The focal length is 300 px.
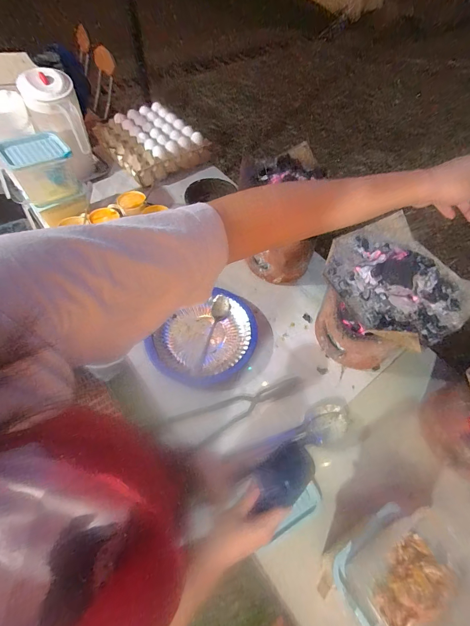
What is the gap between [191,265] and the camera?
28.6cm

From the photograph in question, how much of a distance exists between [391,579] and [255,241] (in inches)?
19.78

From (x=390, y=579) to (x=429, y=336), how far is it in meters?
0.362

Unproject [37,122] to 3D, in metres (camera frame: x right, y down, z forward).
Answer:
(-0.552, -0.533, 0.846)

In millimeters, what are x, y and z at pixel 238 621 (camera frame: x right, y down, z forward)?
(12, 1069, 1047)

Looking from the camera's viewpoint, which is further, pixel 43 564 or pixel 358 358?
pixel 358 358

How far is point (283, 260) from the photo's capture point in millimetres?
746

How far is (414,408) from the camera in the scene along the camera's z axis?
656mm

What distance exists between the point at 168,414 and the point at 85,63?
6.648 feet

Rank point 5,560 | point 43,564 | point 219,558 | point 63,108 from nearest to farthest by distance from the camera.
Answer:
point 5,560 < point 43,564 < point 219,558 < point 63,108

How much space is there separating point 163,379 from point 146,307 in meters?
0.413

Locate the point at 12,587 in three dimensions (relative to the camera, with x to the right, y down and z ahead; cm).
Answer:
(-12.7, 15.7, 17.3)

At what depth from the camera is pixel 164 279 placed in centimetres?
27.5

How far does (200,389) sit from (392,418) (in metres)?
0.415

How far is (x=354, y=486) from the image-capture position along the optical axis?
0.571 m

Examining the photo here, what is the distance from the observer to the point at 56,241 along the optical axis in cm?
20.8

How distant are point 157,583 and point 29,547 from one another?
0.439ft

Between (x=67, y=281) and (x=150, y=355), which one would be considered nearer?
(x=67, y=281)

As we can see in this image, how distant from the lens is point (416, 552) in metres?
0.427

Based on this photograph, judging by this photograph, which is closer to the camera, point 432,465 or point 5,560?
point 5,560

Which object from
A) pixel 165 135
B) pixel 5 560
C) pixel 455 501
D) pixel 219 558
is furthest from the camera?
pixel 165 135

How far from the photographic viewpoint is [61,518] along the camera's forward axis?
0.206m

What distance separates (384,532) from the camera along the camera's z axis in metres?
0.452
